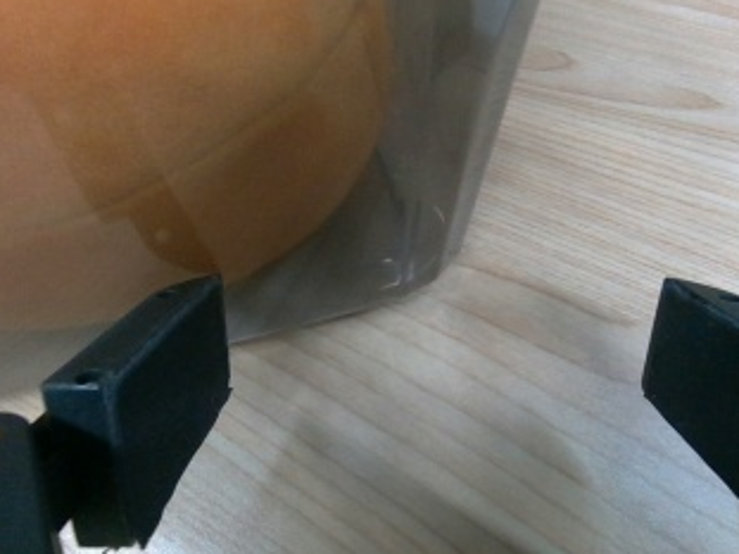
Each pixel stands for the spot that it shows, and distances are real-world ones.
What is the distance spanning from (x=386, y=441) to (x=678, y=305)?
0.07m

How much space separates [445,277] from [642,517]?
0.07m

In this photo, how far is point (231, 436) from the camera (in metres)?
0.12

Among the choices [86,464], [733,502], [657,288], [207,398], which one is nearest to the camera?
[86,464]

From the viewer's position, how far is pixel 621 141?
0.539ft

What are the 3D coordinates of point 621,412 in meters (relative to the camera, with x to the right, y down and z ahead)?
(0.060, 0.032, 0.120)

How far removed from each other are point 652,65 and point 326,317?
149 millimetres

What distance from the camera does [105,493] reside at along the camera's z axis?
0.06 meters

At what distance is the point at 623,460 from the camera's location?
114 millimetres

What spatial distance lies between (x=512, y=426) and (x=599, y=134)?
0.338 feet

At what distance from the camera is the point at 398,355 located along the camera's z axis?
0.432 feet

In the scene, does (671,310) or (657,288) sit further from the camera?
(657,288)

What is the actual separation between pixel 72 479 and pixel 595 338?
11.6cm

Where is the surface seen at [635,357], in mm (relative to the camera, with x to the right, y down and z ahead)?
(66, 20, 126)

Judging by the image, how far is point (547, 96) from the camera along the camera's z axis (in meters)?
0.18

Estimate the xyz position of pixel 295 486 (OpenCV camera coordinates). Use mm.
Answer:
(-17, 47, 117)

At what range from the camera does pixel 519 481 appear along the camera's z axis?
114 millimetres

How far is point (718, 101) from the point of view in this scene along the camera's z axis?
6.72 inches

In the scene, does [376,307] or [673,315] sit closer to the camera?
[673,315]

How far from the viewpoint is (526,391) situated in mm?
124

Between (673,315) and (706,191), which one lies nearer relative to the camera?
(673,315)

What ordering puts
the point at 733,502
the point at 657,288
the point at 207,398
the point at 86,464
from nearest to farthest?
the point at 86,464 → the point at 207,398 → the point at 733,502 → the point at 657,288
